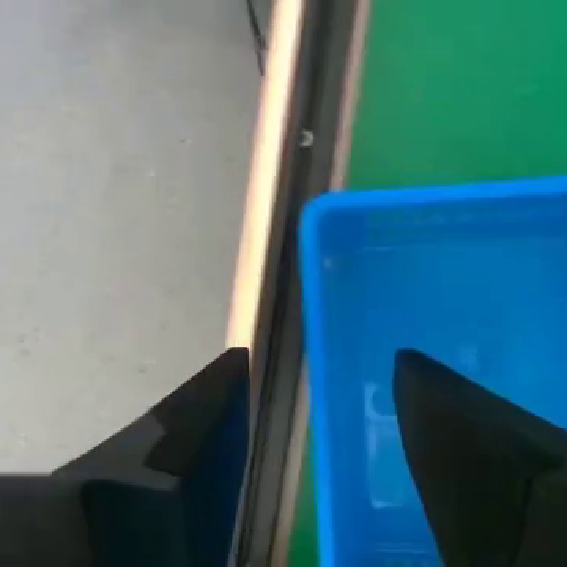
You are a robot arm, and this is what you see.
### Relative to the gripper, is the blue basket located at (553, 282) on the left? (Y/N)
N

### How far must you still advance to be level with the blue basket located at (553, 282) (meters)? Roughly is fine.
0.07

